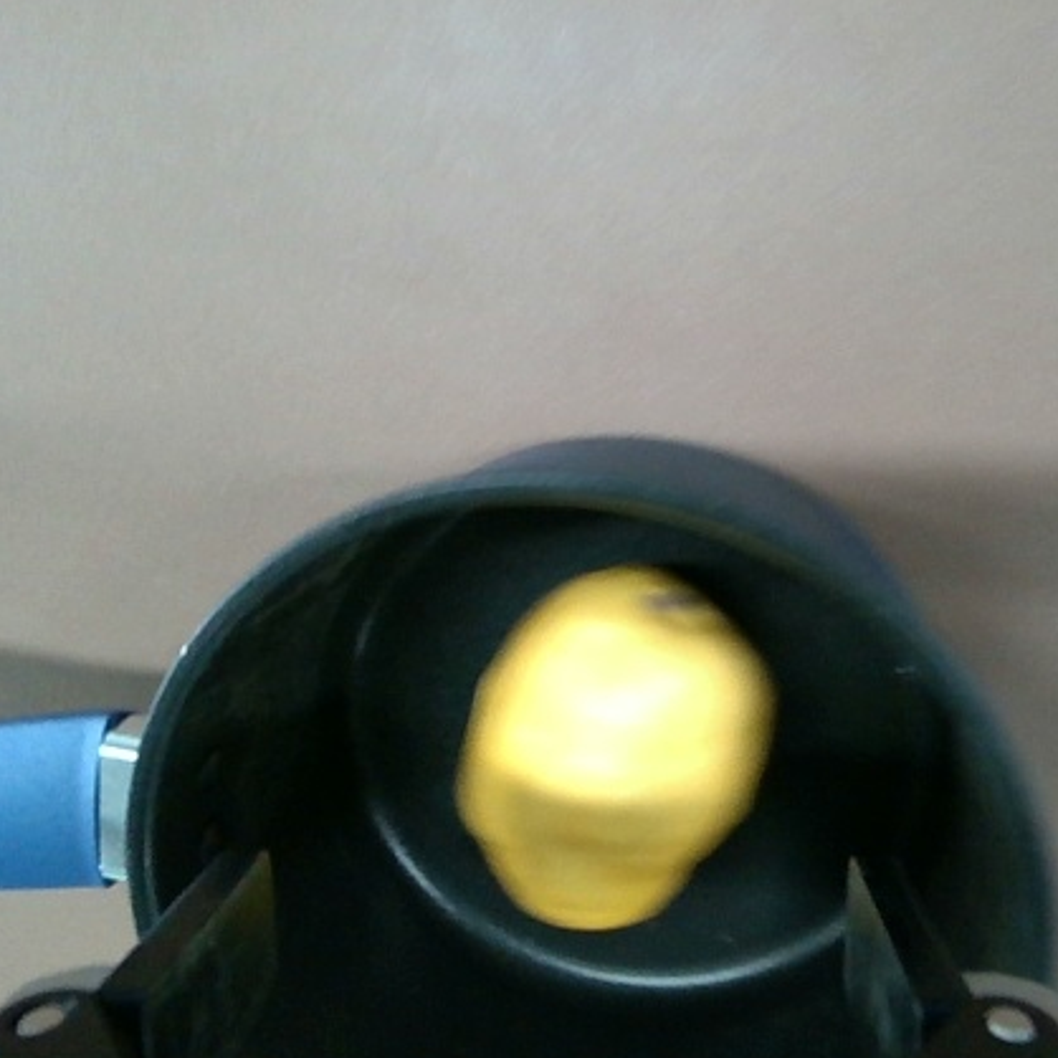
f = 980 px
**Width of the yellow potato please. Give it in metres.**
0.075 m

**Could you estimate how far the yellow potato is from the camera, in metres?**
0.199 m

